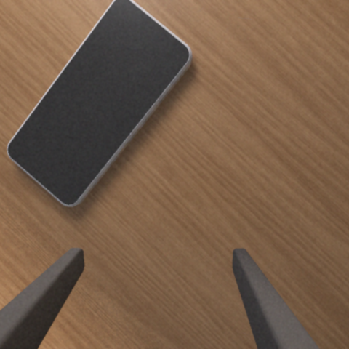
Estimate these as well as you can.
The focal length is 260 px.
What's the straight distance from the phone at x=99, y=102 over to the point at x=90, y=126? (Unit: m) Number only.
0.020

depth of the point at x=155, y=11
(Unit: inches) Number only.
7.9

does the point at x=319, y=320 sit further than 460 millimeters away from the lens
No.

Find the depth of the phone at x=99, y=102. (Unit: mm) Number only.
201

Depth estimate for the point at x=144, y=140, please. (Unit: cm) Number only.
20.7

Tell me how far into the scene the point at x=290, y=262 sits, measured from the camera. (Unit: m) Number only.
0.197

